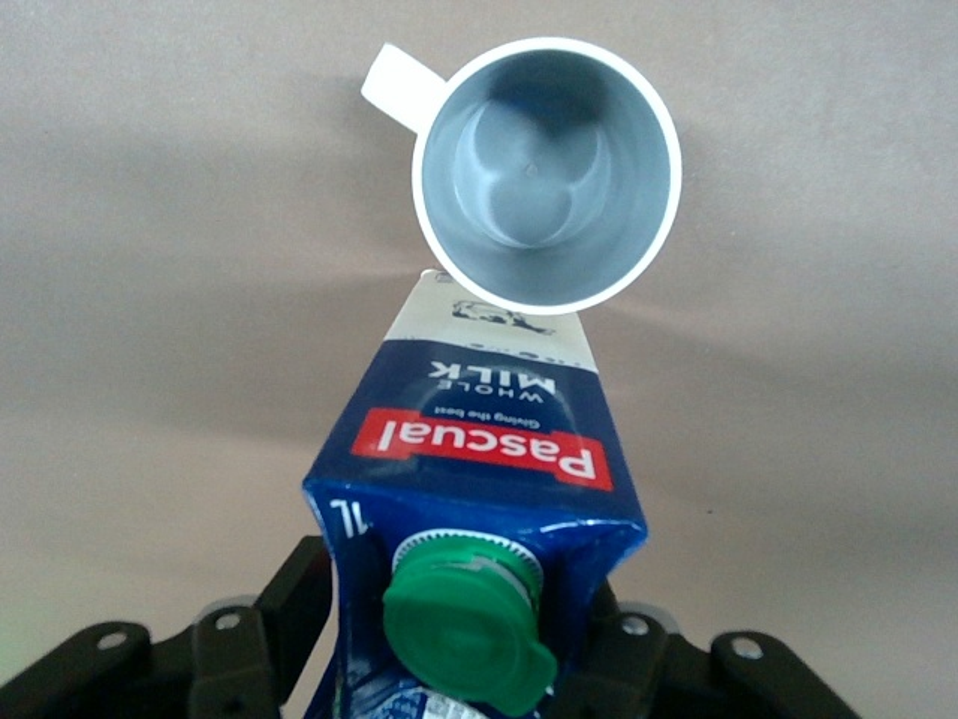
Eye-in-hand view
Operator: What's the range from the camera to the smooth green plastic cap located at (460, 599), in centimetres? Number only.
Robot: 11.0
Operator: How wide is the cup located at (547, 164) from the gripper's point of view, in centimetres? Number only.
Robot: 8.1
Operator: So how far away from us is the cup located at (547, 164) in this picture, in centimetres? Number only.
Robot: 26.4
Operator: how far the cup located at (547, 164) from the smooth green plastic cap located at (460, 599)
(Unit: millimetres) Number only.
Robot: 209
